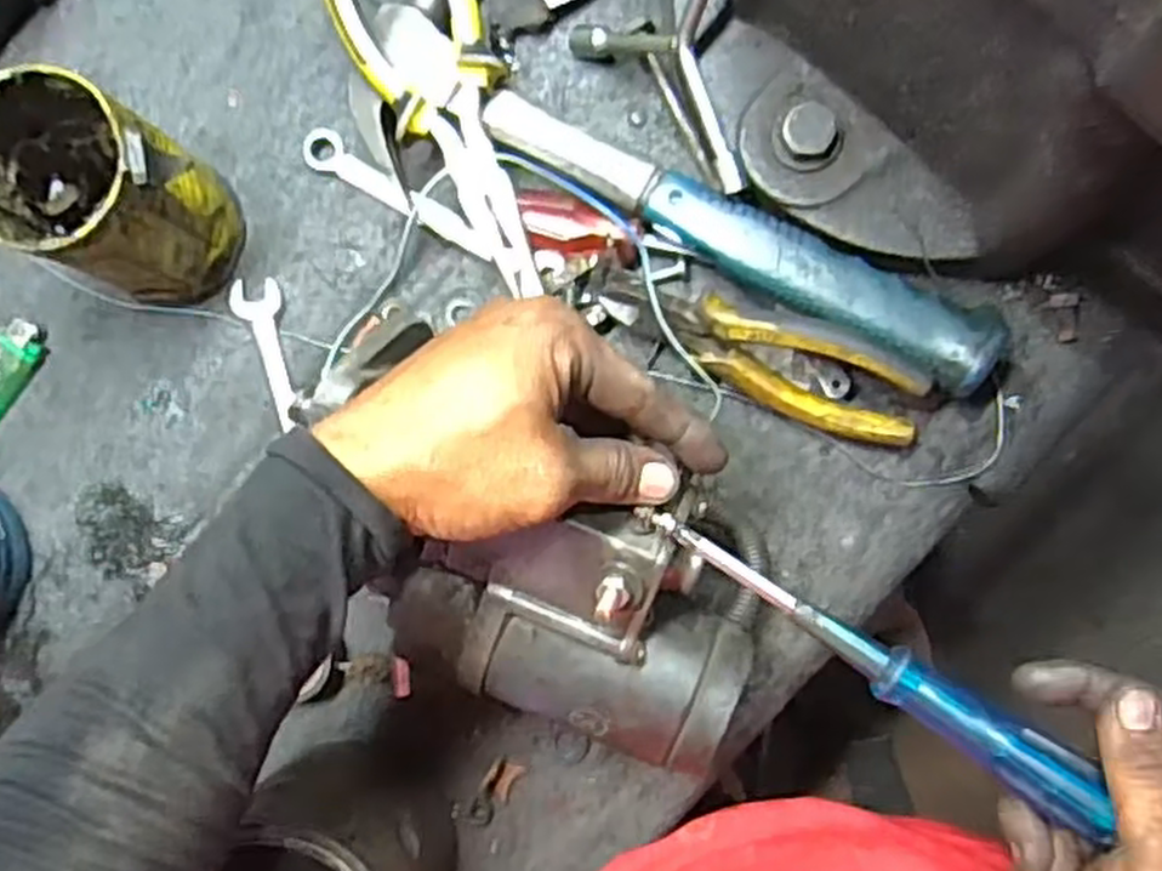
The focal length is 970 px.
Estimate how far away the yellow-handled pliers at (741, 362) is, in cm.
45.5
